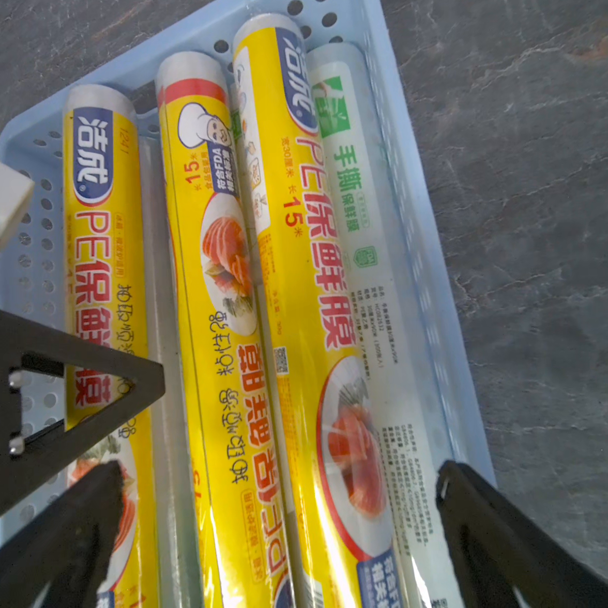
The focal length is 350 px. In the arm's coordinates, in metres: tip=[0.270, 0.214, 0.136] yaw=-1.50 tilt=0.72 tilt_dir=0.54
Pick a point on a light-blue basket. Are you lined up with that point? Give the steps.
Light-blue basket: at (30, 262)
Going straight down, the gripper lands at: (329, 451)
Error right in the picture ≈ -0.208 m
Error up in the picture ≈ 0.090 m
Picture right, in the arm's axes = (cos(yaw), sin(yaw)) = (cos(-1.50), sin(-1.50)) = (0.071, -0.997)
Picture up, in the arm's axes = (-sin(yaw), cos(yaw)) = (0.997, 0.071)
Move = error right · picture right + error up · picture up = -0.208 · (0.071, -0.997) + 0.090 · (0.997, 0.071) = (0.075, 0.214) m
New position = tip + move = (0.270, 0.214) + (0.075, 0.214) = (0.345, 0.428) m
Distance to move = √(0.075² + 0.214²) = 0.227 m
Lined up (within 0.02 m)? 0.227 ≥ 0.02, so no
